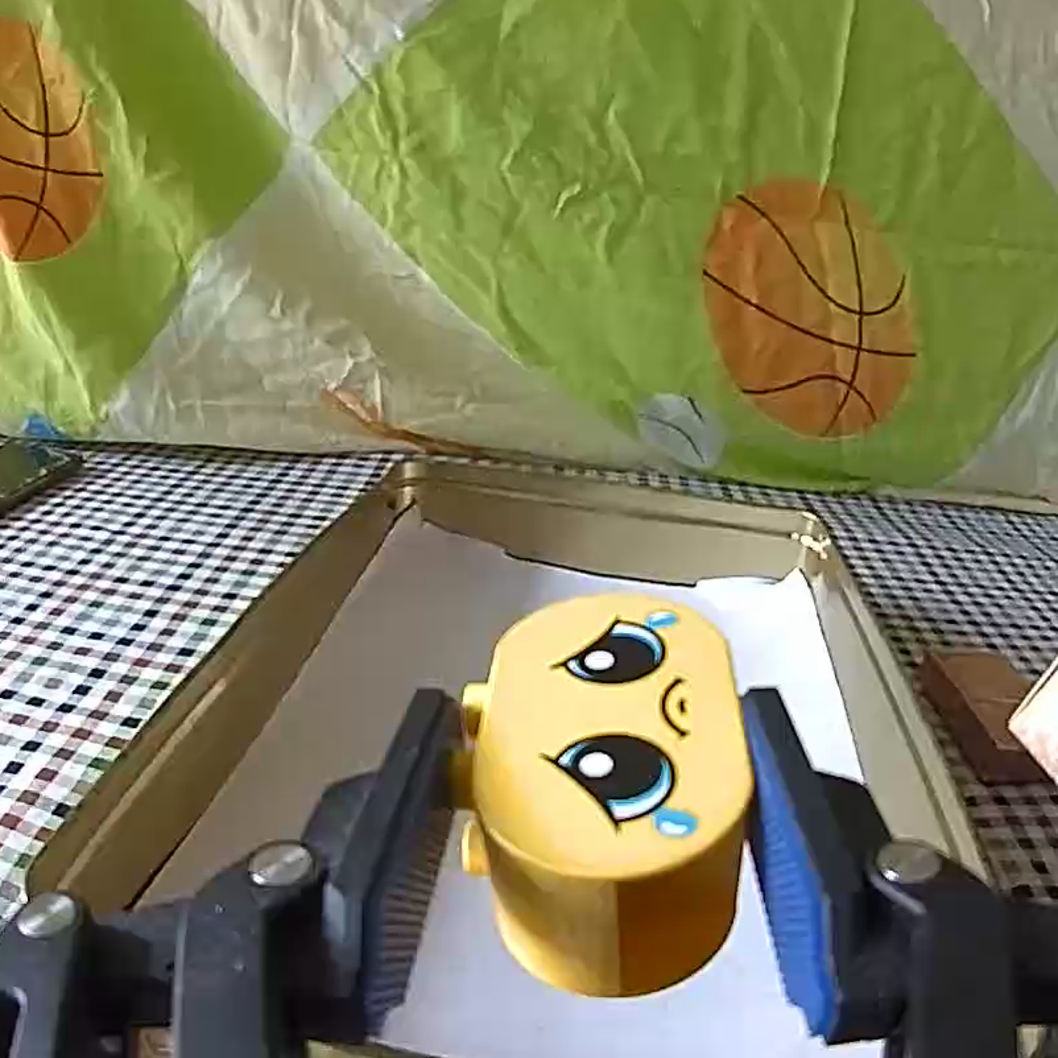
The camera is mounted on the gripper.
1. Which lies at the greater depth: the yellow face block or the basketball-patterned sheet at (752, 41)?
The basketball-patterned sheet.
2. Would a ruler show the yellow face block as wider than 0.89 in?
Yes.
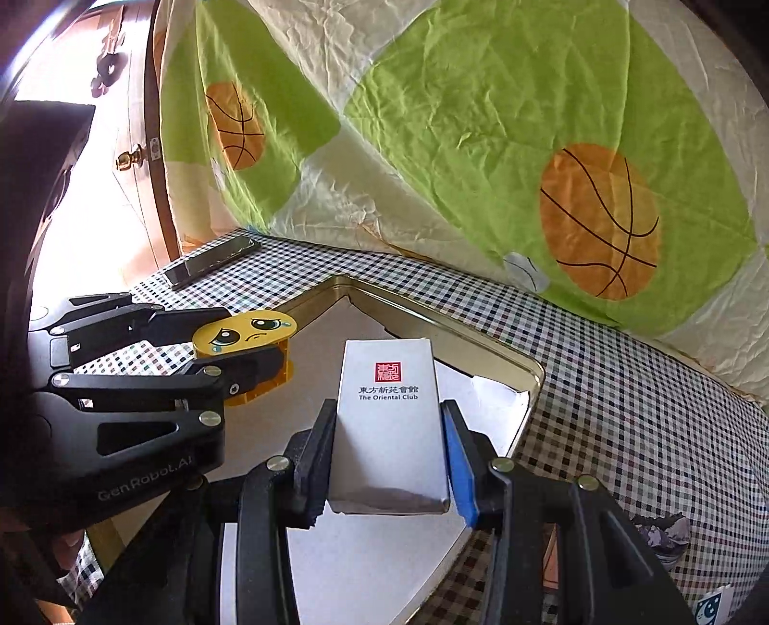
3. Would a ruler show the white box at (388, 458) as wider than 0.9 in?
Yes.
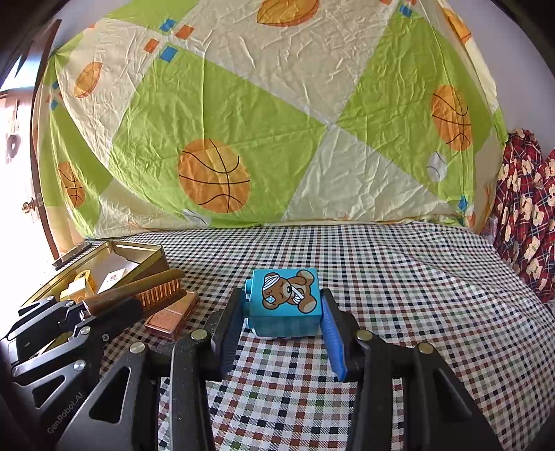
4. Would a ruler show the blue bear block at (284, 306) as wider than 0.94 in?
Yes.
